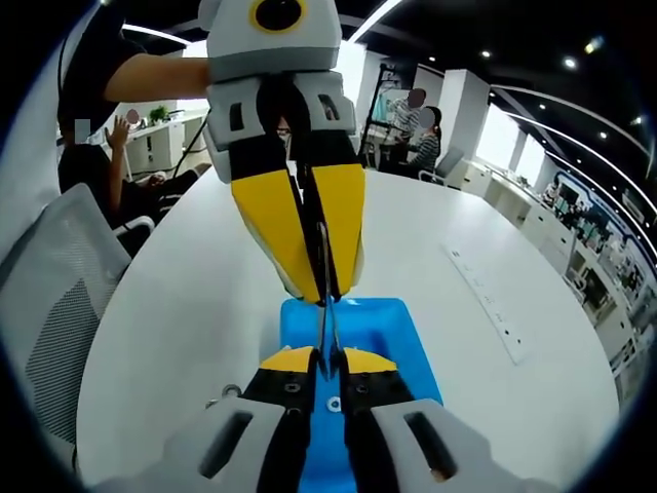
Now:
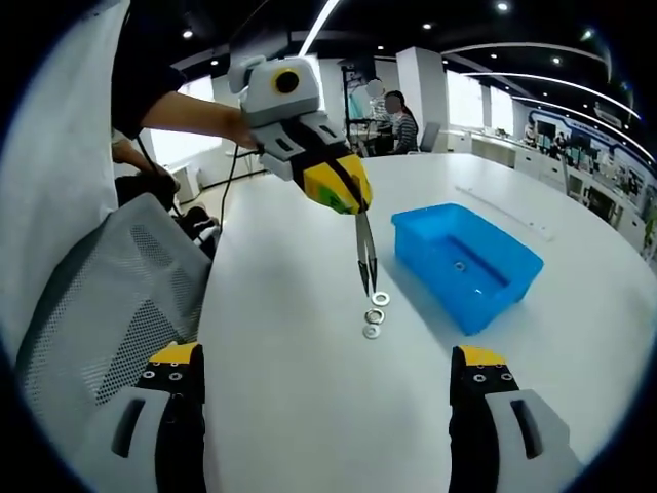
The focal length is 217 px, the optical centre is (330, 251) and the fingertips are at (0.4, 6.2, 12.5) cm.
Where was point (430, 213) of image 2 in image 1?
[365, 307]
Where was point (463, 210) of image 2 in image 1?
[404, 309]
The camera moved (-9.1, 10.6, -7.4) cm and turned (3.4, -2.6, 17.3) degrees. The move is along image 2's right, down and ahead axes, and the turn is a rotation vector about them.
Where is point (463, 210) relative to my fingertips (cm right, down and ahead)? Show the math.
In image 1: (404, 309)
Lens distortion: too large to triangulate
Depth ≈ 26.5 cm
Right of the camera ≈ 19.1 cm
Down from the camera ≈ -5.9 cm
From the fingertips = (right, down, depth) − fingertips = (19.1, -5.9, 26.5) − (0.4, 6.2, 12.5) = (18.7, -12.1, 14.0) cm
Between the fingers? no
